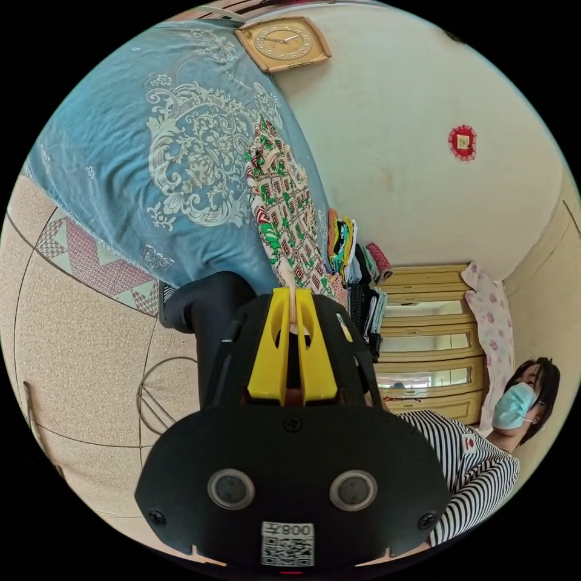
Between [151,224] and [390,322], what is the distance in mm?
2043

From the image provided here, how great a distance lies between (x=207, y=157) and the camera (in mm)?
245

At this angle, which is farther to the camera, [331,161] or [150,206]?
[331,161]

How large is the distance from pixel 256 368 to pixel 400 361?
1961 mm

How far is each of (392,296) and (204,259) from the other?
6.433ft

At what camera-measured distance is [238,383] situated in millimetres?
63

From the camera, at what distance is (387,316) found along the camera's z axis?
1.761m

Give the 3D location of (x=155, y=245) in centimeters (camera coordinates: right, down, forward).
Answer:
(-28.3, -10.5, 28.0)

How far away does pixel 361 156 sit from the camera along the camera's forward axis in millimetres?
857

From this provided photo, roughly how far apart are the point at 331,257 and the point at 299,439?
113.4cm

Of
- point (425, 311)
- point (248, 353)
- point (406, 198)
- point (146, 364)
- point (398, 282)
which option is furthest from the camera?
point (398, 282)

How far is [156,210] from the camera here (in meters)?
0.204

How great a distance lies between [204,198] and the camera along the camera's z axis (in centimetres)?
25.2

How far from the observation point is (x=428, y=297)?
5.061ft

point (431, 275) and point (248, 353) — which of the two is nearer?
point (248, 353)

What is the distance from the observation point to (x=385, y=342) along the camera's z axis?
165.1cm

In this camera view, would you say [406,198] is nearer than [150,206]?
No

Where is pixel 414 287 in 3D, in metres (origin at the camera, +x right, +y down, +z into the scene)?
(1.422, -0.099, 1.661)

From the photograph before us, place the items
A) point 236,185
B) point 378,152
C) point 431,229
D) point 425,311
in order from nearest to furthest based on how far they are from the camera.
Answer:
point 236,185 < point 378,152 < point 431,229 < point 425,311

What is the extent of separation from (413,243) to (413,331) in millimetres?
937

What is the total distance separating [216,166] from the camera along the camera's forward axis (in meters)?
0.273

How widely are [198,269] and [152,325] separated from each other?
513mm

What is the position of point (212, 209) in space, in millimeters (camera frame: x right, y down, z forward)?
(-144, -156, 268)
